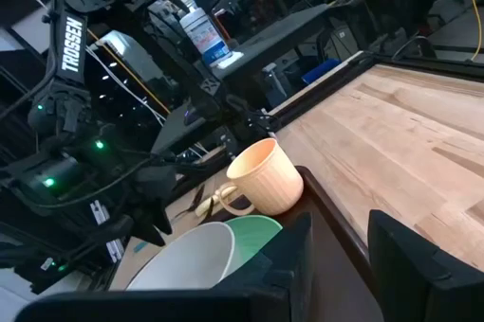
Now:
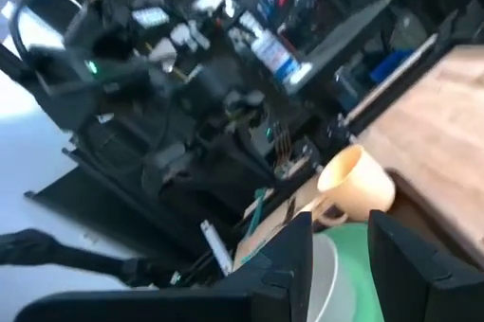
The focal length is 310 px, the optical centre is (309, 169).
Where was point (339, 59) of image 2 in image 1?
[271, 53]
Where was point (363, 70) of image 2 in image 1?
[296, 72]
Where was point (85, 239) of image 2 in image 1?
out of view
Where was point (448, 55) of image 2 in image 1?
[370, 70]
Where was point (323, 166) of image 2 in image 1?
[235, 155]
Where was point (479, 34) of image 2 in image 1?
[398, 56]
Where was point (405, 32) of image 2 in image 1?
[340, 43]
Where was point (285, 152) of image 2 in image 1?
[201, 139]
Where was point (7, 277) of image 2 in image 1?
out of view
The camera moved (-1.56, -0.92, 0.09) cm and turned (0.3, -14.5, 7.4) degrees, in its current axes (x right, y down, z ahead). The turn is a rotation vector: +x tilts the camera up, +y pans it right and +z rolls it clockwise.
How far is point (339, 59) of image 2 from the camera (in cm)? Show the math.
Match in image 1: (271, 53)
Lens distortion: small
With the camera's turn undone = (271, 53) rotated by (-0.3, 14.5, -7.4) degrees = (335, 56)
Parallax in x = 335 - 339 = -4 px, too small to triangulate
Estimated depth ≈ 104.2 cm
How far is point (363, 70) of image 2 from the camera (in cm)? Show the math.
Match in image 1: (296, 72)
Lens distortion: small
With the camera's turn undone = (296, 72) rotated by (-0.3, 14.5, -7.4) degrees = (363, 70)
Parallax in x = 363 - 363 = 0 px, too small to triangulate
Estimated depth ≈ 353.6 cm
